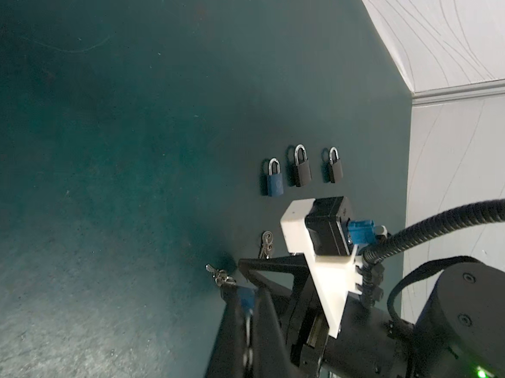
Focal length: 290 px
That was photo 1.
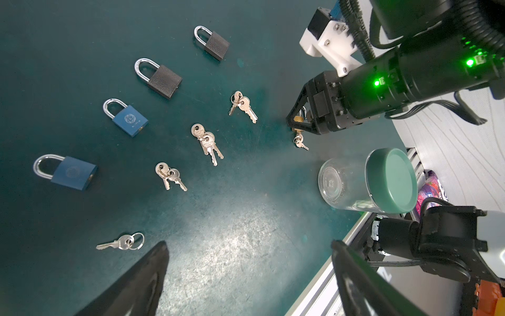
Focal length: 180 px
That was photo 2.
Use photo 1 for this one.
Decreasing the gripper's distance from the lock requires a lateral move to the right.
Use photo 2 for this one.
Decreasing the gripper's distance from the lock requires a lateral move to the left.
